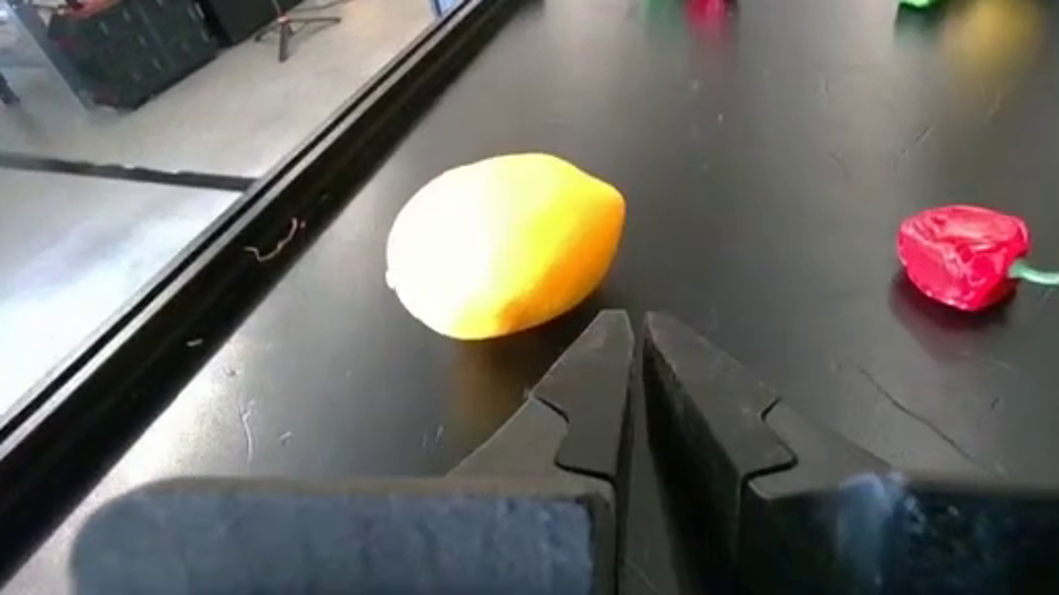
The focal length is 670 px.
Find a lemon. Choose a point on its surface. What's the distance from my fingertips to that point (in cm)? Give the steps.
Where the fingertips would meet: at (642, 347), depth ≈ 11.0 cm
Lemon: at (504, 235), depth ≈ 20.4 cm
Forward = object depth − fingertip depth = 20.4 − 11.0 = 9.4 cm
Right of the fingertips ≈ -3.3 cm
Down from the fingertips ≈ -1.7 cm
Straight-line distance = √(forward² + right² + down²) = √(9.4² + (-3.3)² + (-1.7)²) = 10.1 cm
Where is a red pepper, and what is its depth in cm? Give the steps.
Pixel: (960, 241)
Edge pixels: (962, 205), (993, 304)
Span in pixels = √((993 − 962)² + (304 − 205)²) = 104 px
Actual span ≈ 3.2 cm
Depth = focal length × actual span ÷ span in pixels = 670 × 3.2 ÷ 104 = 20.6 cm
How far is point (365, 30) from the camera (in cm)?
289.1
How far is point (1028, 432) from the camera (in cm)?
17.4
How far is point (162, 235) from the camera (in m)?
1.910
